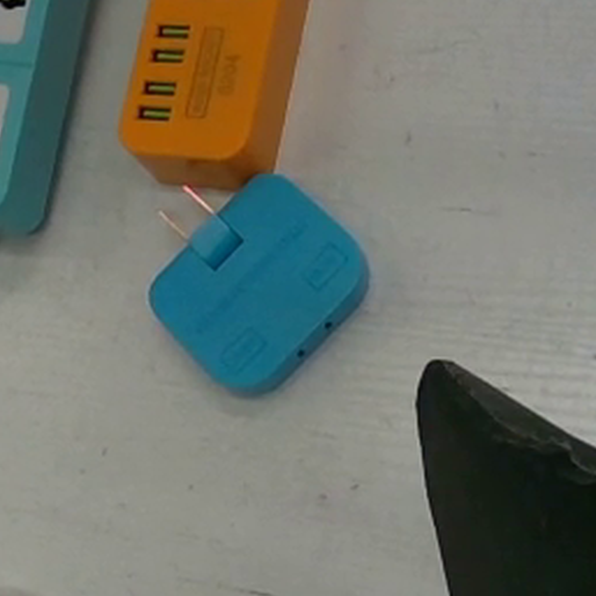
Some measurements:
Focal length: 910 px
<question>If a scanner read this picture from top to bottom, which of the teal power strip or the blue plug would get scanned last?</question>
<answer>The blue plug</answer>
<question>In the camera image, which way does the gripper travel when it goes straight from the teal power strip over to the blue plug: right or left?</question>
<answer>Right</answer>
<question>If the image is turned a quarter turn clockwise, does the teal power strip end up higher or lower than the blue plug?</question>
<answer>Higher</answer>
